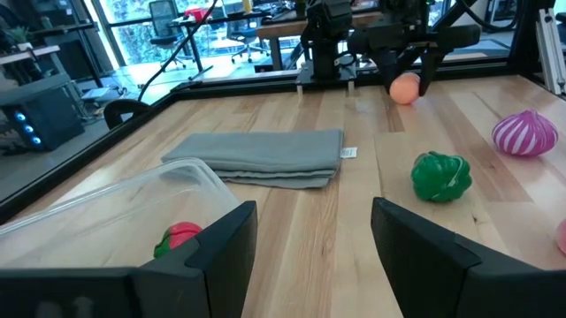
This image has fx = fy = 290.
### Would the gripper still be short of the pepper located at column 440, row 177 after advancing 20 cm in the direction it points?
No

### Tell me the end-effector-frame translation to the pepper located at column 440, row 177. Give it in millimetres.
Right 131 mm / down 47 mm / forward 145 mm

